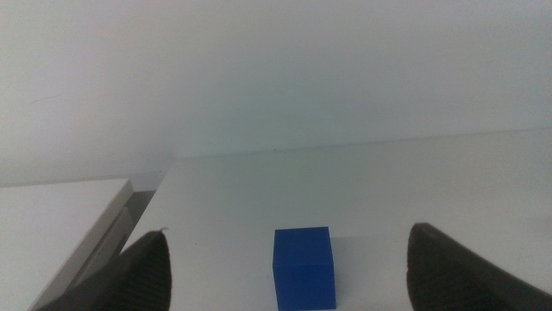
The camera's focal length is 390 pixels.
Is the blue cube within 4.9 centimeters of the gripper's line of approach?
no
what's the forward distance to the blue cube from the fingertips along the approach axis
I need it in cm. No need to be exact.
16 centimeters
